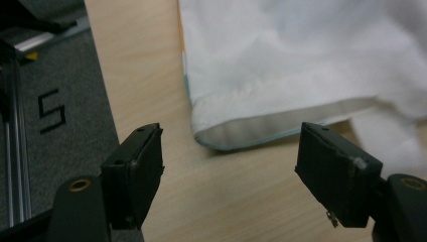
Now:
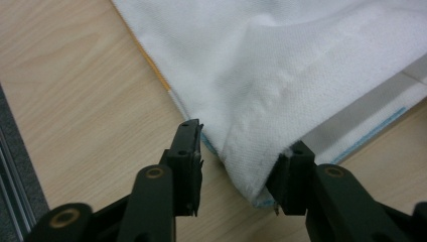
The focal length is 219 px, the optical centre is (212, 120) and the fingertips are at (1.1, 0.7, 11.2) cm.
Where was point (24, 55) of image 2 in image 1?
[124, 50]
